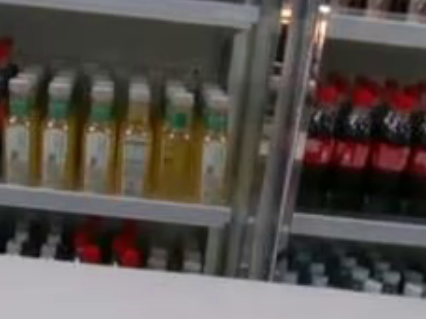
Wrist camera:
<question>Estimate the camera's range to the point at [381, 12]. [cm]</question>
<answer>I'd estimate 120.1cm.</answer>
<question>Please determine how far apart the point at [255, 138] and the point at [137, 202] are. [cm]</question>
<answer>About 23.9cm.</answer>
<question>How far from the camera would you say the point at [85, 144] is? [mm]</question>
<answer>About 1127mm from the camera.</answer>
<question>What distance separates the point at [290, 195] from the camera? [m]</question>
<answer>I'd say 1.073m.</answer>
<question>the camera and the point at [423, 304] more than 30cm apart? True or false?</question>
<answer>True.</answer>
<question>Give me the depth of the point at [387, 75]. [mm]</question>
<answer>Maybe 1522mm.</answer>
